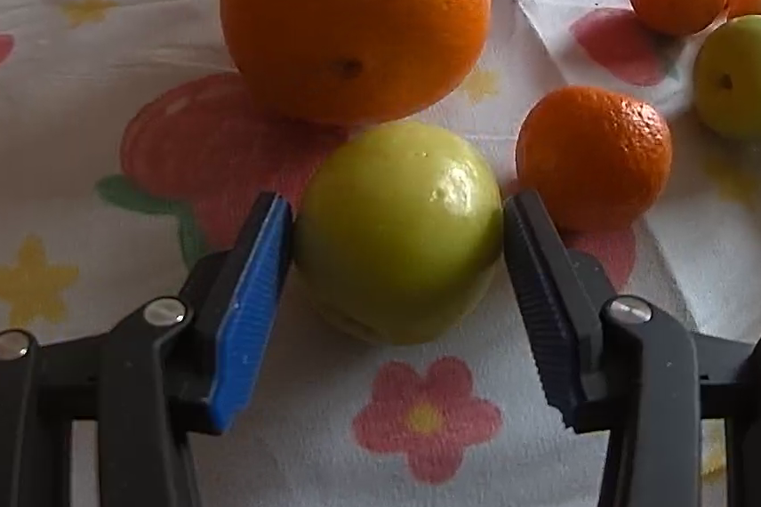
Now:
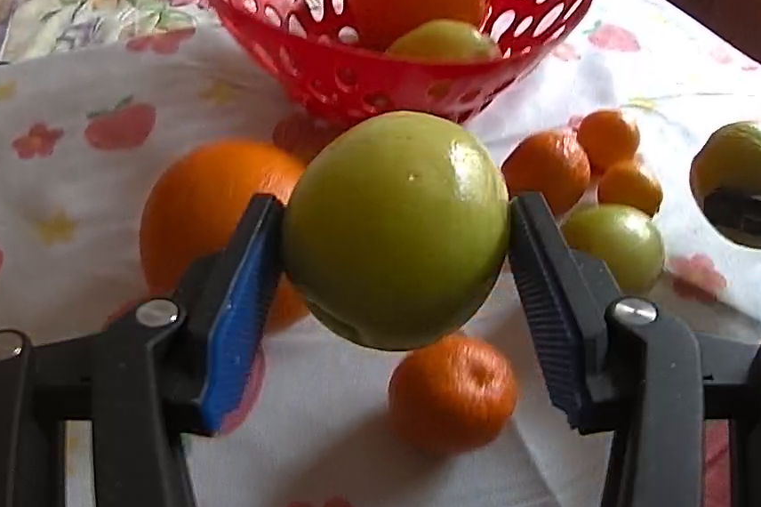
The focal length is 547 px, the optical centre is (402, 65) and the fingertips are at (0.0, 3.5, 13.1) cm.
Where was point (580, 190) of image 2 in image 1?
[716, 8]
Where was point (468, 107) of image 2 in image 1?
out of view
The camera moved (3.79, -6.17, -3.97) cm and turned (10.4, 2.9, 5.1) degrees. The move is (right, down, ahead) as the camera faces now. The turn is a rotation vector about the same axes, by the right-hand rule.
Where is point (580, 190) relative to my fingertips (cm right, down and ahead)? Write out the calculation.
Match in image 1: (716, 8)
Lens distortion: too large to triangulate
Depth by eye ≈ 25.8 cm
Right of the camera ≈ 8.9 cm
Down from the camera ≈ 6.3 cm
Offset = (right, down, depth) - fingertips = (8.9, 6.3, 25.8) - (0.0, 3.5, 13.1) = (8.9, 2.8, 12.7) cm
Between the fingers? no
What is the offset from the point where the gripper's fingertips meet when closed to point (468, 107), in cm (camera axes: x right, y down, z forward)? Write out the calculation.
Match in image 1: out of view, so can't triangulate
Depth by eye ≈ 28.9 cm
Right of the camera = (x - centre x) * depth / focal length = (468 - 402) * 28.9 / 547 = 3.5 cm
Down from the camera = (y - centre y) * depth / focal length = (107 - 65) * 28.9 / 547 = 2.2 cm
Offset = (right, down, depth) - fingertips = (3.5, 2.2, 28.9) - (0.0, 3.5, 13.1) = (3.5, -1.3, 15.8) cm
Between the fingers? no
